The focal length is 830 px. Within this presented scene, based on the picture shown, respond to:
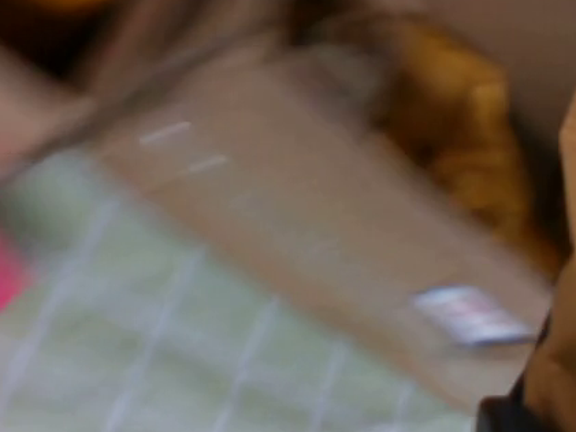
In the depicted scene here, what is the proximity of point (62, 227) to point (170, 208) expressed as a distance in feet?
0.209

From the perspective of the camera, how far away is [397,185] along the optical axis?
0.256 meters

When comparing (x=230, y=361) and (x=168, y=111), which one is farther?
(x=230, y=361)

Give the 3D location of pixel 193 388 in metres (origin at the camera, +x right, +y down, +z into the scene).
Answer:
(-0.045, 0.083, 0.396)

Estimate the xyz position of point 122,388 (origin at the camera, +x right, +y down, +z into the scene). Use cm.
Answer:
(-7.5, 7.9, 38.0)

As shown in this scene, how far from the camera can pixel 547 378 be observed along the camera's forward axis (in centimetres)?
11.0

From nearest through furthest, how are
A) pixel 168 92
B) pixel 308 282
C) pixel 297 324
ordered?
pixel 168 92 < pixel 308 282 < pixel 297 324

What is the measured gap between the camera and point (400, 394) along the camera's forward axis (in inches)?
17.76

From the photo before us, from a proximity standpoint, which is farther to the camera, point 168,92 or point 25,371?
point 25,371

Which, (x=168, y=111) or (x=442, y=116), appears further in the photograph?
(x=442, y=116)

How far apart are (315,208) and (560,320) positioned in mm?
170

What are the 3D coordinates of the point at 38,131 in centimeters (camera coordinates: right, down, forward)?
(-7.4, -2.5, 25.1)

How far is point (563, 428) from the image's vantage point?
107 millimetres

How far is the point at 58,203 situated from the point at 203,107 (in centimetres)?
14.6

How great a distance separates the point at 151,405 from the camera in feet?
1.266

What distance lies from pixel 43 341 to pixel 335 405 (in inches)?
6.04

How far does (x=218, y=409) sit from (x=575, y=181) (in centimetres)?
31.5

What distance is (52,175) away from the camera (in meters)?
0.377

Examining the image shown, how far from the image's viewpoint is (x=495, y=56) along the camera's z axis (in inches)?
16.15

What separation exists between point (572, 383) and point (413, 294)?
0.203 m

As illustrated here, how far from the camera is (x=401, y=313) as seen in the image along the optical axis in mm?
332

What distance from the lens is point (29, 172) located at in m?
0.373

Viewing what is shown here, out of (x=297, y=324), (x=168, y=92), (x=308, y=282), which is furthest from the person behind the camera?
(x=297, y=324)
